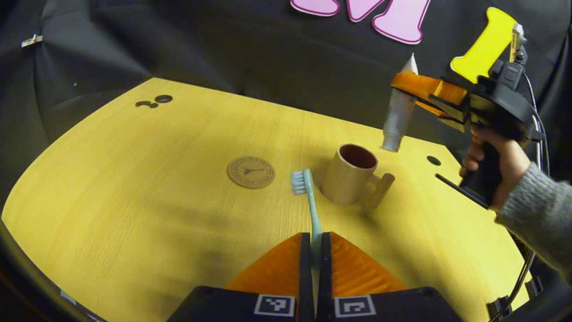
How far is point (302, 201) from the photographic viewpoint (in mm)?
408

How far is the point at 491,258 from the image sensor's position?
29.9 cm

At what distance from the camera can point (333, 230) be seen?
0.368 metres

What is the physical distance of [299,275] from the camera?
0.095 meters

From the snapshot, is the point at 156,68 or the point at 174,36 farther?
the point at 156,68

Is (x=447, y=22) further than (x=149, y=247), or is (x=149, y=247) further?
(x=447, y=22)

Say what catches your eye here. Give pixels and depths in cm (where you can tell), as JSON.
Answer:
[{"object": "pale blue toothbrush", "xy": [306, 194]}, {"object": "beige cup", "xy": [351, 174], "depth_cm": 37.1}, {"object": "white toothpaste tube", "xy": [397, 111]}, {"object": "wooden desktop", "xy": [134, 202], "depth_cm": 31.1}, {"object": "round brown coaster", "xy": [251, 171], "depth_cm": 44.3}]

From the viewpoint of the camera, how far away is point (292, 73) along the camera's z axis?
1.978ft

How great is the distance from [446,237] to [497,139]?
0.294 m

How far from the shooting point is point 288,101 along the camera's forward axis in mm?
688

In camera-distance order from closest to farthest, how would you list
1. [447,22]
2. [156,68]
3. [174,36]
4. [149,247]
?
[149,247], [447,22], [174,36], [156,68]

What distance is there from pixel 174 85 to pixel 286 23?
0.426m

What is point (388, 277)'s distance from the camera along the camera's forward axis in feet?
0.281

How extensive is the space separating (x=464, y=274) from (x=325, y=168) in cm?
39.3

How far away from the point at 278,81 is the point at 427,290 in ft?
2.159

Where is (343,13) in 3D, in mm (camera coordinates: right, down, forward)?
(131, -412, 441)

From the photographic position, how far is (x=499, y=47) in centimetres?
39.0

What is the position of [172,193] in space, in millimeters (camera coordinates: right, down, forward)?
(-192, 66, 352)
